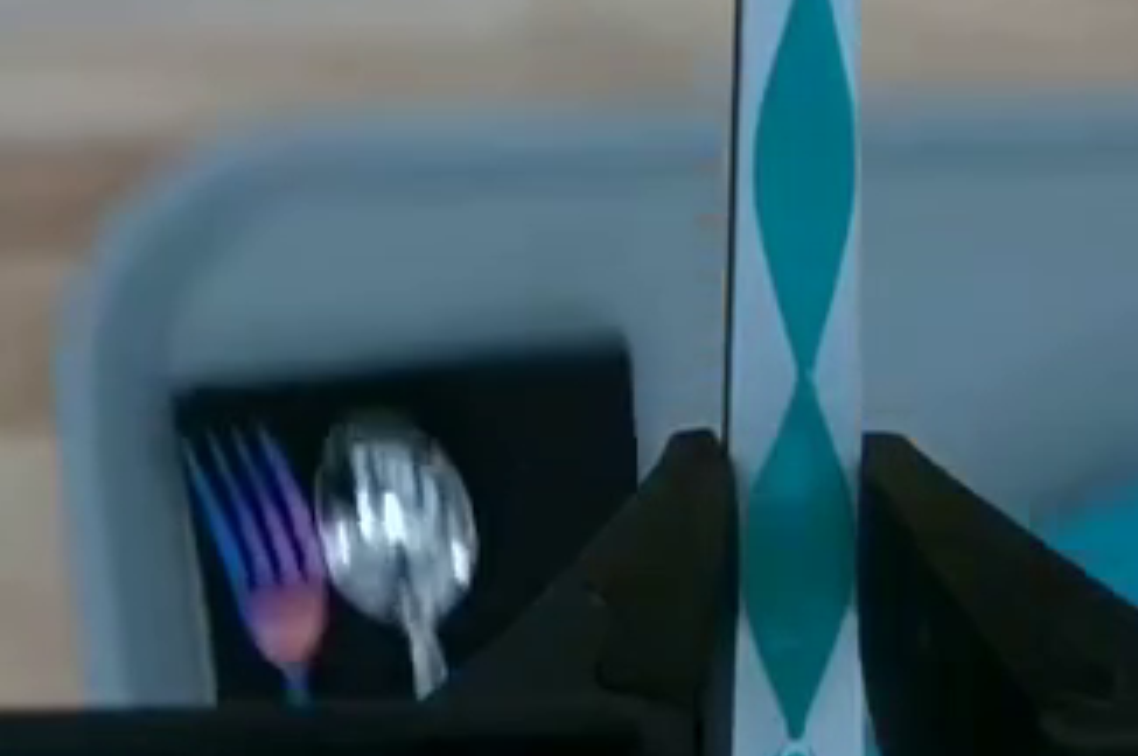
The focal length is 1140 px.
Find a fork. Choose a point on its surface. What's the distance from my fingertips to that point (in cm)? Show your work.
Where the fingertips would meet: pixel (807, 492), depth ≈ 11.0 cm
Fork: pixel (260, 526), depth ≈ 30.5 cm
Ahead = object depth - fingertip depth = 30.5 - 11.0 = 19.5 cm
Right of the fingertips ≈ -12.9 cm
Down from the fingertips ≈ 4.4 cm
Straight-line distance = √(ahead² + right² + down²) = √(19.5² + (-12.9)² + 4.4²) = 23.8 cm
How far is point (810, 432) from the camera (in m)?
0.102
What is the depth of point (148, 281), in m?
0.288
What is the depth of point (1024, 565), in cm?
7.8
